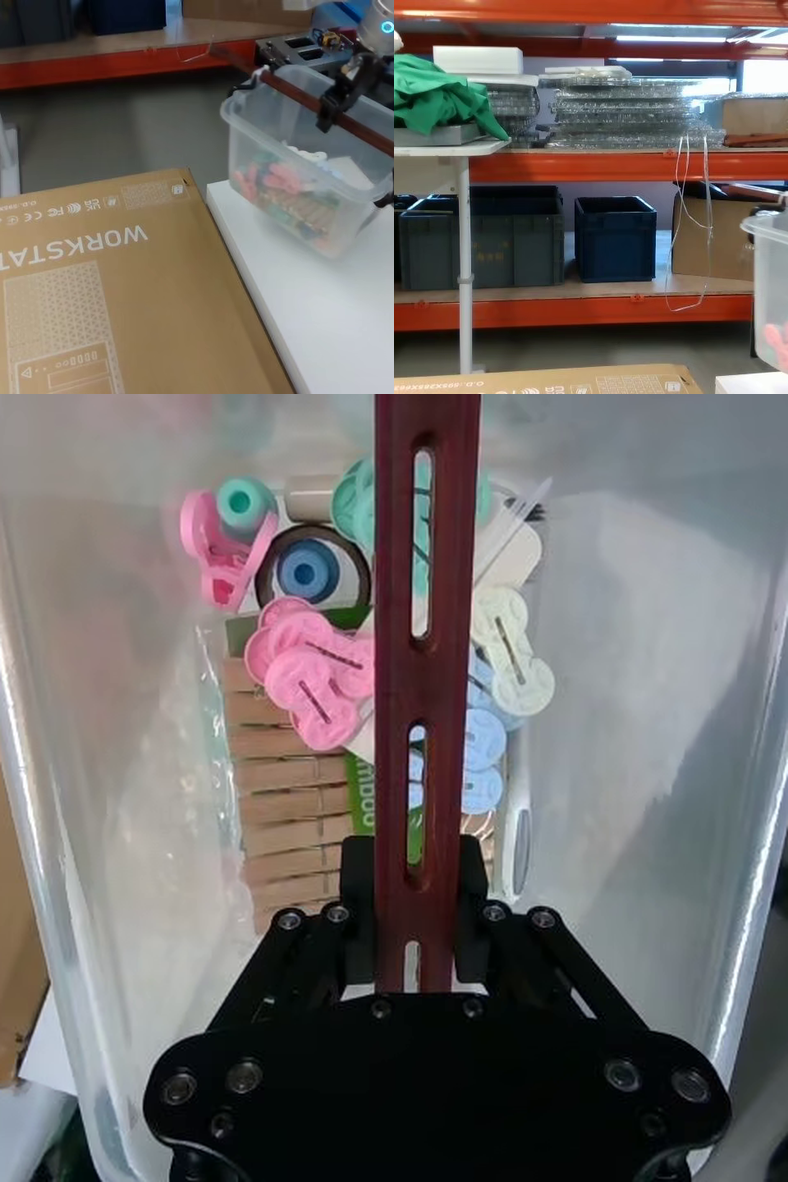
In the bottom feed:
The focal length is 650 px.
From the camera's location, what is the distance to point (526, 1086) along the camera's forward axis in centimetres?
10.8

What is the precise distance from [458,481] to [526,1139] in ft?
0.40

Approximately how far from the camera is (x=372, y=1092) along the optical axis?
0.350 ft

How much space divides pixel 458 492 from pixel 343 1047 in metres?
0.11

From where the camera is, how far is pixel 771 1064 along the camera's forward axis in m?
1.22

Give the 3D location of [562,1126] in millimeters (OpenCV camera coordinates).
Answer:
(26, 54, 102)

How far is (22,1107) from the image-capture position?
78.8cm

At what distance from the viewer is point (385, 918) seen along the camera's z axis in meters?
0.16

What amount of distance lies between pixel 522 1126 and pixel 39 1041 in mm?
435

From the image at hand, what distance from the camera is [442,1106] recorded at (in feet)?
0.34

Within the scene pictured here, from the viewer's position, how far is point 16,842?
0.42 metres

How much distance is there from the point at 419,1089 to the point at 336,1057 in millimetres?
16

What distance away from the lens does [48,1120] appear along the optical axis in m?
0.82

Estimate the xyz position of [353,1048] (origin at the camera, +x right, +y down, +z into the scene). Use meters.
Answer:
(-0.007, 0.046, 0.114)

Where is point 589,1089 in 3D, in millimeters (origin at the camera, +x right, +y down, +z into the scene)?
(33, 50, 108)

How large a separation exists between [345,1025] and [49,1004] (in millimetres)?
391

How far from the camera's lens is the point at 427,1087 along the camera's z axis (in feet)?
0.35
